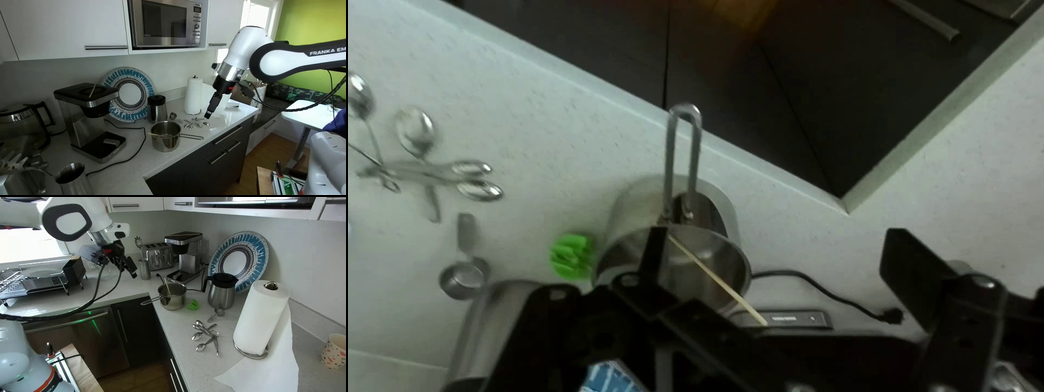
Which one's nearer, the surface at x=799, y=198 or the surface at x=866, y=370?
The surface at x=866, y=370
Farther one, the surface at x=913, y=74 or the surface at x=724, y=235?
The surface at x=913, y=74
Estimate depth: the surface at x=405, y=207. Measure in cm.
45.0 cm
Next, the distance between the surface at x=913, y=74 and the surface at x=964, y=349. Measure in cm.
54.6 cm
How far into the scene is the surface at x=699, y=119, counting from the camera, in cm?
29.5 cm
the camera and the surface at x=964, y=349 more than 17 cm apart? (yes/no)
No
